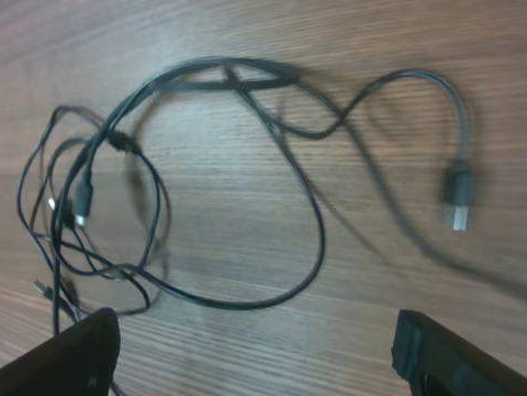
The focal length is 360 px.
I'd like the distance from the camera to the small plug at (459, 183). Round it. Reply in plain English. The distance from the camera to the small plug at (459, 183) is 0.18 metres.
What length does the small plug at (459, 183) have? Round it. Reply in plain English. The estimated length of the small plug at (459, 183) is 0.04 metres.
